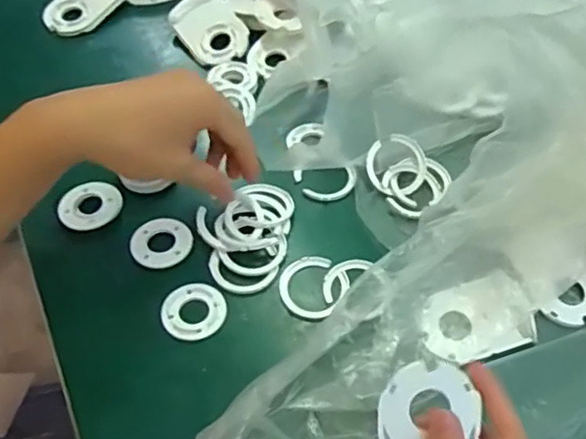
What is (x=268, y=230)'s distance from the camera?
0.472 m

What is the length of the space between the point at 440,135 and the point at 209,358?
0.277m

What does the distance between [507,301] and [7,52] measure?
1.918 ft

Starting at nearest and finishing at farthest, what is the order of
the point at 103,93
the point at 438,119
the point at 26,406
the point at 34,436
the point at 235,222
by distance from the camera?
the point at 103,93 → the point at 235,222 → the point at 438,119 → the point at 26,406 → the point at 34,436

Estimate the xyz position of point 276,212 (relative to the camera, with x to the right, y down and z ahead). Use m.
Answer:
(-0.012, -0.006, 0.490)

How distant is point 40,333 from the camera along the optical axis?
1.137m

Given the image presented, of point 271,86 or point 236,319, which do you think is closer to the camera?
point 236,319

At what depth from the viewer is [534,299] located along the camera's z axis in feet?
1.333

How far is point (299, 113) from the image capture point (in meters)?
0.548

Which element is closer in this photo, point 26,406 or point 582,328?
point 582,328

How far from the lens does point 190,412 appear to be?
39.4 cm

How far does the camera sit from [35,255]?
46.2 centimetres

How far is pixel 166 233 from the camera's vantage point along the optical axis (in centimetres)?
47.1

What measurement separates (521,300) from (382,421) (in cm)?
15.1

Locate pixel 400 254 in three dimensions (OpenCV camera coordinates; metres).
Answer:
(0.075, 0.024, 0.415)

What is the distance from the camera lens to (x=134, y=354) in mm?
414

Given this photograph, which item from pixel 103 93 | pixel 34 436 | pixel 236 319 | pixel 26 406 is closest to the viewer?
pixel 103 93

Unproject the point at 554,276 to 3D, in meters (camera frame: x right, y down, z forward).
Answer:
(0.183, 0.040, 0.409)

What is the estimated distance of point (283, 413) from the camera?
1.238 feet

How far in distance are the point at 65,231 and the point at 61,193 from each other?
3.6 cm

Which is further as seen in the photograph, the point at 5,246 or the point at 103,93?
the point at 5,246

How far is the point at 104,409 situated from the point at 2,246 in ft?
2.847

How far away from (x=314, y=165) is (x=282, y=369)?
0.192m
